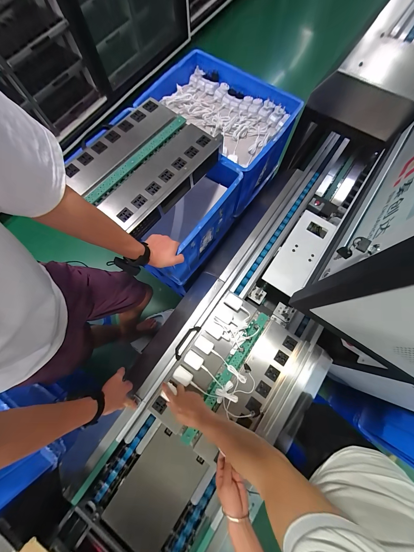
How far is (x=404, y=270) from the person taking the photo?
26.2 cm

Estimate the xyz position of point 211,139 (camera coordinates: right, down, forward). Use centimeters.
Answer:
(1.4, -43.7, 65.2)

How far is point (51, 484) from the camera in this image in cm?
63.4

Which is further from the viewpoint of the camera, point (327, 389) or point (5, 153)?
point (327, 389)

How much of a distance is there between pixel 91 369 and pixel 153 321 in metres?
0.461

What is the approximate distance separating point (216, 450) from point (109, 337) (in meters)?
0.755

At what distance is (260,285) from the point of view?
0.859 m

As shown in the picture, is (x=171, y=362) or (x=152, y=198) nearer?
(x=152, y=198)

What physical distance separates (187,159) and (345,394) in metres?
1.411

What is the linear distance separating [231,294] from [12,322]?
57.0 cm

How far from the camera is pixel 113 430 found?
677mm

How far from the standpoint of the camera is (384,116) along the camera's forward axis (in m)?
0.688

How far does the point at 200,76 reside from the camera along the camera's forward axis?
85.3cm

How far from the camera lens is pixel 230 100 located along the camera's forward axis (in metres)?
0.843

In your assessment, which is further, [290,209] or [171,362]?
[290,209]

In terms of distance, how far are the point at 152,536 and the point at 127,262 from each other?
102.0 cm

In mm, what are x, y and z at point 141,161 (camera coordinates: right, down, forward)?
(-211, -367, 652)

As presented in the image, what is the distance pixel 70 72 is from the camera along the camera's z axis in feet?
4.673

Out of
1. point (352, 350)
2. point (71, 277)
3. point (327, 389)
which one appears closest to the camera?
point (71, 277)

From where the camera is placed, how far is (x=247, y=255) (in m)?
0.847

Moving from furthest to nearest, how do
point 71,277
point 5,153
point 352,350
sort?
point 352,350, point 71,277, point 5,153

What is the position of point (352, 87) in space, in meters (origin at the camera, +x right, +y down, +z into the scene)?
(0.463, -0.597, 0.645)

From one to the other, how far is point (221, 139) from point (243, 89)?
39.1cm
